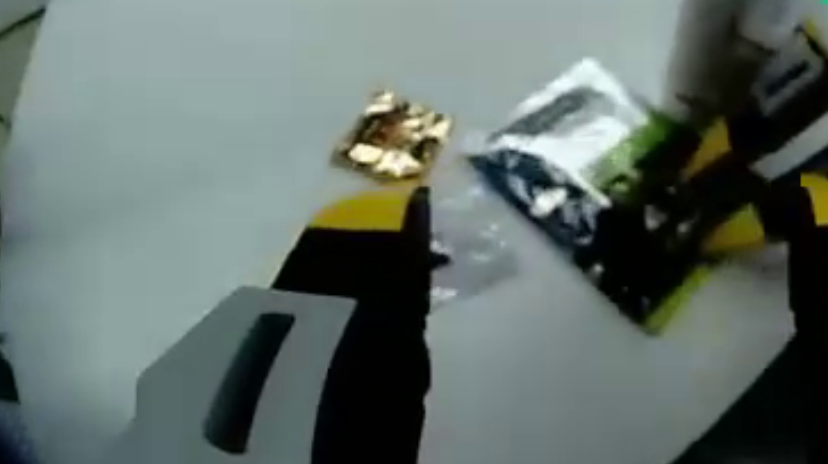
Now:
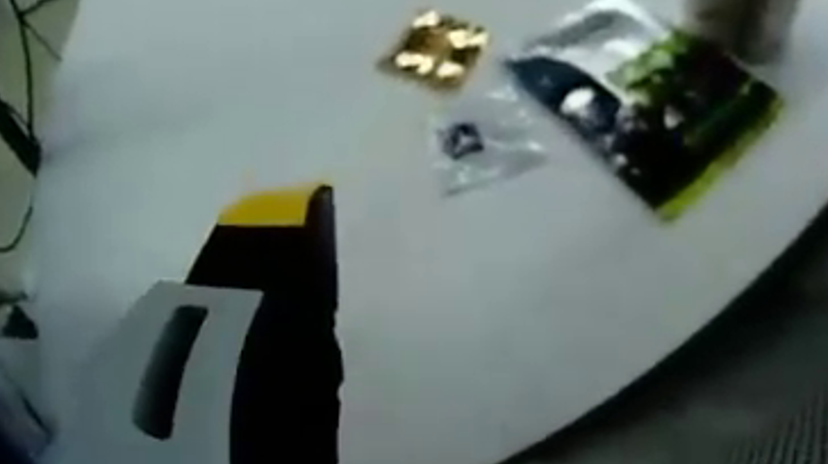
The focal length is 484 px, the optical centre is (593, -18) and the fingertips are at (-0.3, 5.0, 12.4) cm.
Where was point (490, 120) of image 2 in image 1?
[455, 228]
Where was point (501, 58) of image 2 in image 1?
[464, 152]
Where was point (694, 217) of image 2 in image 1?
[679, 329]
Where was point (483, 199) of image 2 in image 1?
[452, 318]
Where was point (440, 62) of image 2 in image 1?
[397, 157]
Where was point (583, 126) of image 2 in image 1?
[557, 231]
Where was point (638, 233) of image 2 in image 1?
[620, 350]
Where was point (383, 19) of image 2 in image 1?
[339, 101]
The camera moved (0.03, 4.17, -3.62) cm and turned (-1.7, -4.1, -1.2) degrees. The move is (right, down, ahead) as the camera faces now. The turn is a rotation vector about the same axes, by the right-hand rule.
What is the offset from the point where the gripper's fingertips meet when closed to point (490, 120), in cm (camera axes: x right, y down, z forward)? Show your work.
In image 1: (455, 228)
Lens distortion: too large to triangulate
Depth ≈ 27.3 cm
Right of the camera ≈ -6.1 cm
Down from the camera ≈ 8.2 cm
From the fingertips = (right, down, depth) - fingertips = (-6.1, 8.2, 27.3) - (-0.3, 5.0, 12.4) = (-5.8, 3.2, 14.9) cm
Between the fingers? no
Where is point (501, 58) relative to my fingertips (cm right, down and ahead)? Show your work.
In image 1: (464, 152)
Lens distortion: too large to triangulate
Depth ≈ 31.6 cm
Right of the camera ≈ -6.1 cm
Down from the camera ≈ 5.1 cm
From the fingertips = (right, down, depth) - fingertips = (-6.1, 5.1, 31.6) - (-0.3, 5.0, 12.4) = (-5.8, 0.1, 19.2) cm
Between the fingers? no
